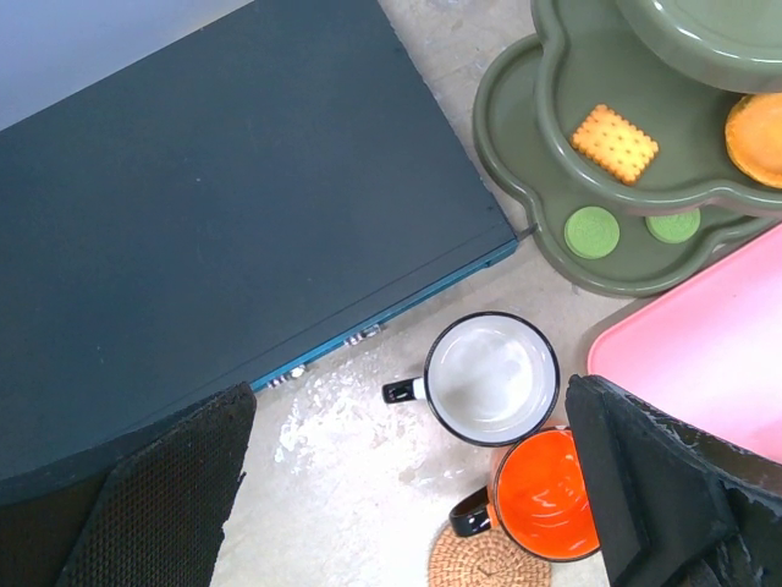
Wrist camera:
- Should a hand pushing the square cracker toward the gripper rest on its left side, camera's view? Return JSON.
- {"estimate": "no"}
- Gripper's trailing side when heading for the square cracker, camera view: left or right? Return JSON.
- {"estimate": "left"}
